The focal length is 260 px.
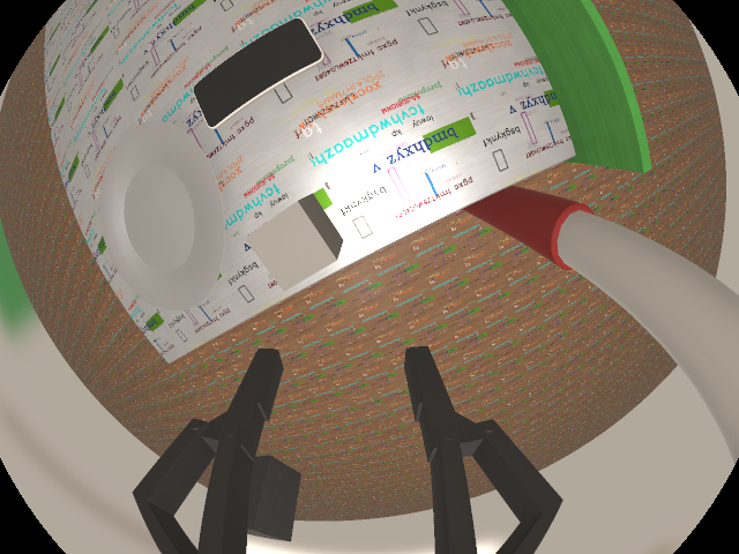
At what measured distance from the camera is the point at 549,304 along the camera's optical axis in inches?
45.96

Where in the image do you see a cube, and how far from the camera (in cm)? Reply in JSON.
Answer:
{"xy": [297, 242], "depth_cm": 20.9}

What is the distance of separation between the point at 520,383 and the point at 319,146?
6.001 feet

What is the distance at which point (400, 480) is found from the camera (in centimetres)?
206.6

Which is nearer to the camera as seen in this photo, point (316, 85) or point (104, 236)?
point (316, 85)

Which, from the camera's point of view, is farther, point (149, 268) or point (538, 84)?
point (149, 268)

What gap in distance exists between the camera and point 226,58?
0.178 metres

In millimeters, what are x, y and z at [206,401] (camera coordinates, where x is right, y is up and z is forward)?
(-1251, -950, 1521)

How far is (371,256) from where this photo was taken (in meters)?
1.056

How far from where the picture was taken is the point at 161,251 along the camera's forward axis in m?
0.267

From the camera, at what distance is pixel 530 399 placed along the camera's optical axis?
60.21 inches

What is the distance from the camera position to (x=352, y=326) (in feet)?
3.937

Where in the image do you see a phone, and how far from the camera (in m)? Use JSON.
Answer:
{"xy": [256, 70], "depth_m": 0.183}

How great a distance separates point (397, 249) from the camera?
104.3 centimetres

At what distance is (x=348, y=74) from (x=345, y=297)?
98.5 centimetres

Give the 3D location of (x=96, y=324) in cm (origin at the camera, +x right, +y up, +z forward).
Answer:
(-235.9, -41.4, 127.1)

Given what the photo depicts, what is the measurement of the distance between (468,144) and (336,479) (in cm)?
290.5

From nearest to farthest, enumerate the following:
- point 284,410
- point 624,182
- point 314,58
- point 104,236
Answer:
point 314,58 → point 104,236 → point 624,182 → point 284,410

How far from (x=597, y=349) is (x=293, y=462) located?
2770 mm
